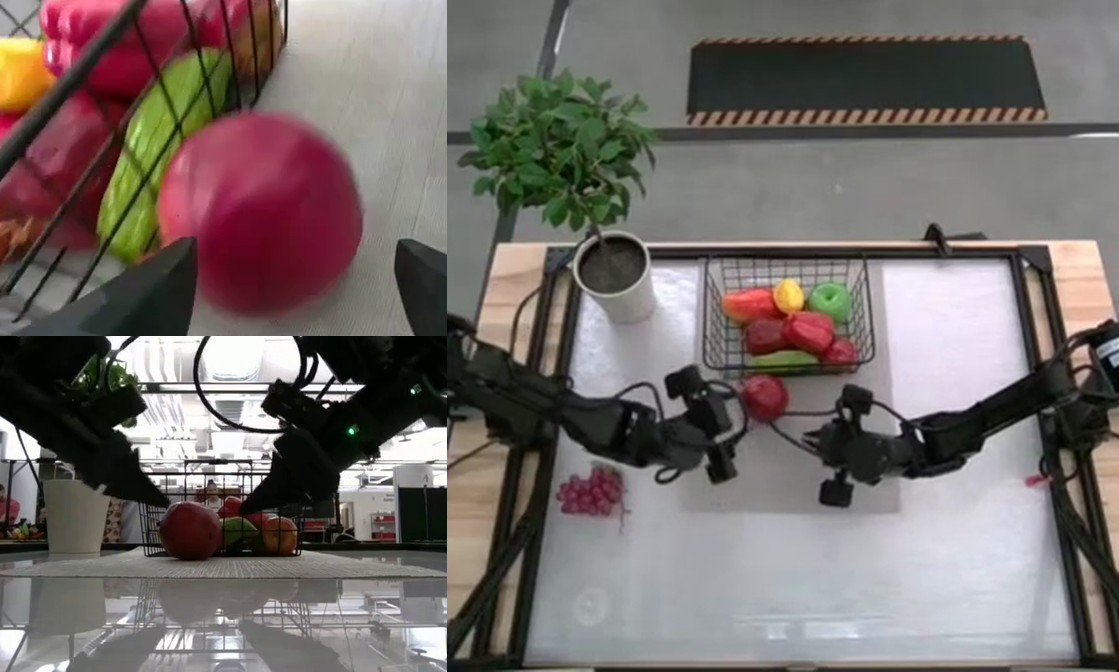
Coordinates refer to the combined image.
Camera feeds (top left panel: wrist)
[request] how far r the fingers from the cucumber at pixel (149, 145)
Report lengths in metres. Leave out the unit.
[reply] 0.112
